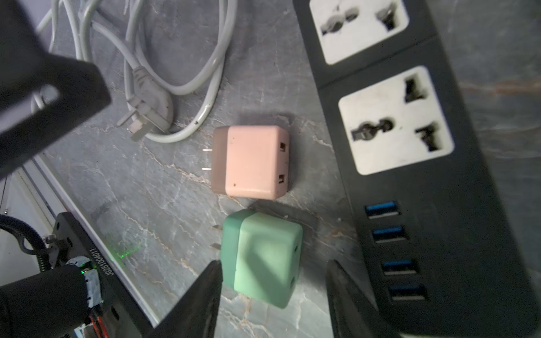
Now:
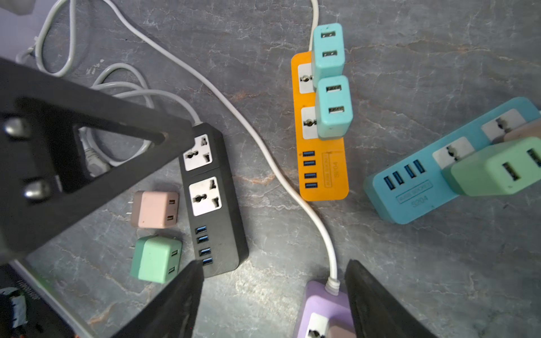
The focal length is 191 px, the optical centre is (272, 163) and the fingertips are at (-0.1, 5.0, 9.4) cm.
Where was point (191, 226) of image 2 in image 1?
[352, 201]
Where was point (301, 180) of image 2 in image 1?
out of view
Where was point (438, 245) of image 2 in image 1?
out of view
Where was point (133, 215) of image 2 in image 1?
[214, 173]
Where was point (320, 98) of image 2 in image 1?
out of view
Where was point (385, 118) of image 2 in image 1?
out of view
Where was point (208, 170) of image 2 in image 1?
[398, 51]
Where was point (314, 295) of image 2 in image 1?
out of view
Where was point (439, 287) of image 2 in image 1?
out of view
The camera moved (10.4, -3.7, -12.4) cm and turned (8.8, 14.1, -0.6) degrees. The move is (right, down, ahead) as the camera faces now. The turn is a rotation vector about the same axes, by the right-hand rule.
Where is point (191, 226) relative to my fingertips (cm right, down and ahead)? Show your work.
In image 1: (352, 201)
Lens distortion: small
Without the rotation = (352, 201) rotated by (-8.8, -14.1, 0.6) degrees = (303, 230)
Parallax in x = 303 - 191 = 112 px
Pixels from centre = 303 - 272 = 31 px
Depth = (focal length * move right - pixels from centre * move ahead) / parallax = (191 * 10.4 - 31 * (-12.4)) / 112 = (1986.4 - (-384.4)) / 112 = 2370.8 / 112 = 21.2 cm
Right of the camera ≈ -9.0 cm
Down from the camera ≈ 6.7 cm
From the fingertips = (right, down, depth) - fingertips = (-9.0, 6.7, 21.2) - (-0.1, 5.0, 9.4) = (-8.9, 1.7, 11.8) cm
Would the fingertips close on that exact spot? no
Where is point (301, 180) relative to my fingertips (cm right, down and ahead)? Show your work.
In image 1: out of view, so can't triangulate
Depth by eye ≈ 19.9 cm
Right of the camera = (x - centre x) * depth / focal length = (301 - 272) * 19.9 / 191 = 3.0 cm
Down from the camera = (y - centre y) * depth / focal length = (180 - 163) * 19.9 / 191 = 1.8 cm
From the fingertips = (right, down, depth) - fingertips = (3.0, 1.8, 19.9) - (-0.1, 5.0, 9.4) = (3.1, -3.2, 10.5) cm
Would the fingertips close on that exact spot? no
